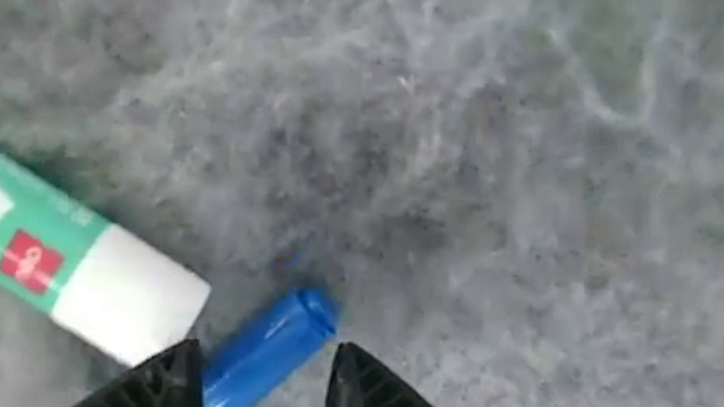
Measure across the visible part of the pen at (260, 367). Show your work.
True size: about 1.2 cm
Endpoints: (233, 336), (276, 385)
Size in the image = sqrt((276 - 233)^2 + (385 - 336)^2) = 65 px
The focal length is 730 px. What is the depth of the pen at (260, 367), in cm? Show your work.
Depth = focal length * true size / size in the image = 730 * 1.2 / 65 = 13.5 cm
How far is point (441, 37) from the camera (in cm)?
12.3
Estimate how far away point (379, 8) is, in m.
0.123
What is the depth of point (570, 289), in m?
0.128
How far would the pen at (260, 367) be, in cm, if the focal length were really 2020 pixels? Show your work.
Depth = focal length * true size / size in the image = 2020 * 1.2 / 65 = 37.3 cm
